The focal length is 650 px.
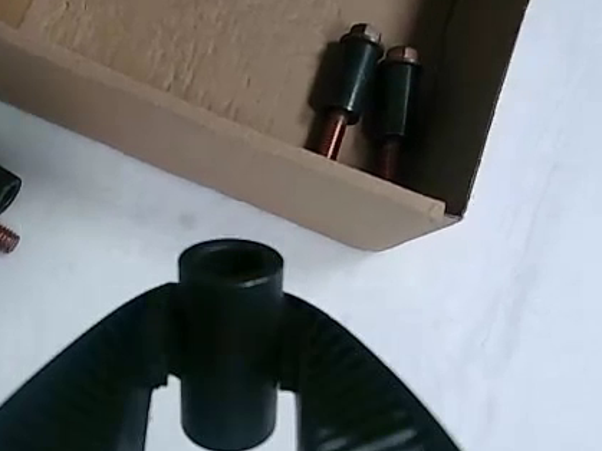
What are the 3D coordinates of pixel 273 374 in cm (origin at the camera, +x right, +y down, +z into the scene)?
(-0.6, 3.0, 13.1)

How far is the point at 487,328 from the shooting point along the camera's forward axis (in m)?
0.29

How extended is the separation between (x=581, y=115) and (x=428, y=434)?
28.1 cm

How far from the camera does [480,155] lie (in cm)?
24.2

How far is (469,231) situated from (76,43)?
0.19 metres

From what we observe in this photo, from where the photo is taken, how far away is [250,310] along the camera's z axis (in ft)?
0.39

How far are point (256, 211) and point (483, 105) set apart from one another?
0.333 ft

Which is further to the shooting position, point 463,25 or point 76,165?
point 463,25

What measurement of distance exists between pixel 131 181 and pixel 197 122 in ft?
0.23

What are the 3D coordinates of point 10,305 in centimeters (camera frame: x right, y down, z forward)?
(-11.3, 3.1, 24.7)

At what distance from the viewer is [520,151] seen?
0.32m

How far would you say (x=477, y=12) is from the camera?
0.30 metres

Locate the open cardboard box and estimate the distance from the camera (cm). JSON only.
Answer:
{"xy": [210, 138], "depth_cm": 22.4}

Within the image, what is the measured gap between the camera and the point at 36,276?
25.2 cm

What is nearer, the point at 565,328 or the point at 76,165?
the point at 76,165

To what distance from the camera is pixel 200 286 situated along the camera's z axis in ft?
0.39

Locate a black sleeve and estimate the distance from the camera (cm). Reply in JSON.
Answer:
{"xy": [232, 283], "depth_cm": 11.7}

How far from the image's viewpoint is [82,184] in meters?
0.27

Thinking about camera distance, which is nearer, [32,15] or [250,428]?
[250,428]
